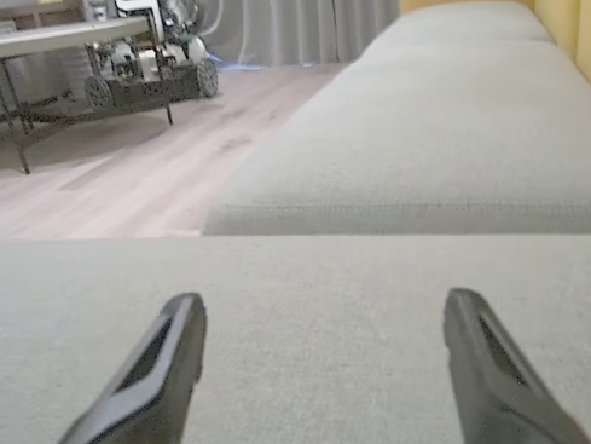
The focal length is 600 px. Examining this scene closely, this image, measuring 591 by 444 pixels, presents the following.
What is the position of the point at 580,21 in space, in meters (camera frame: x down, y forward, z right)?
(-0.470, 1.376, 0.669)

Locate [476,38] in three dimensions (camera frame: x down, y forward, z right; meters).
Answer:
(-0.473, 1.530, 0.469)

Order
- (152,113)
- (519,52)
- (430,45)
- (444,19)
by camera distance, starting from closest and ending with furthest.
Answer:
(519,52)
(430,45)
(444,19)
(152,113)

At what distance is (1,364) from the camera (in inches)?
15.28

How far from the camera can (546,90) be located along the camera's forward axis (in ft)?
3.027

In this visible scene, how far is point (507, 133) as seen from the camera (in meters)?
0.756

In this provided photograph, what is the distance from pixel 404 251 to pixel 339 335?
11.4cm

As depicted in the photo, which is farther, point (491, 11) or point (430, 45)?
point (491, 11)

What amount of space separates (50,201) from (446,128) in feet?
4.824

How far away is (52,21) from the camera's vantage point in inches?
114.89

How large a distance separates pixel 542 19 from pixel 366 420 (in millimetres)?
2027

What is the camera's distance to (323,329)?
368 mm

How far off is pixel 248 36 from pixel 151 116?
1.229m

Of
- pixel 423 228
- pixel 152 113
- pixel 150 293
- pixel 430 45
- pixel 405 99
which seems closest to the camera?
pixel 150 293

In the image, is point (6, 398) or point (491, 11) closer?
point (6, 398)

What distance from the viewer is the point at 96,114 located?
8.790 feet

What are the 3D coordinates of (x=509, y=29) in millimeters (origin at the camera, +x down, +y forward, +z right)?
(-541, 1664, 603)

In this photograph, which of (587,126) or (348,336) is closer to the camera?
(348,336)

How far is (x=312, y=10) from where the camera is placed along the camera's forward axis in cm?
359.1

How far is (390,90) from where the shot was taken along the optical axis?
1033 millimetres

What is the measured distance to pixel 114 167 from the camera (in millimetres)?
2144

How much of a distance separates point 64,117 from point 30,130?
313 millimetres

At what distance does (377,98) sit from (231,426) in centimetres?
77.8
